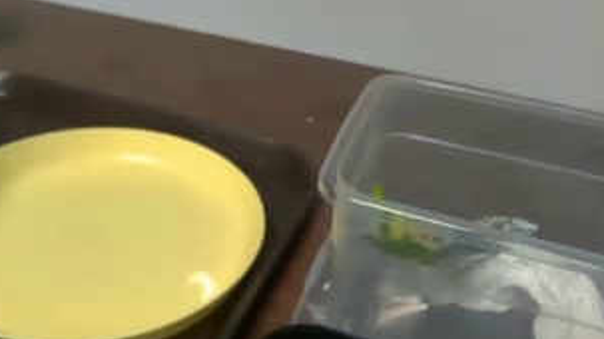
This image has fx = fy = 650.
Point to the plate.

x=84, y=242

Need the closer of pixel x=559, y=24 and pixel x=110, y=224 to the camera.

pixel x=110, y=224

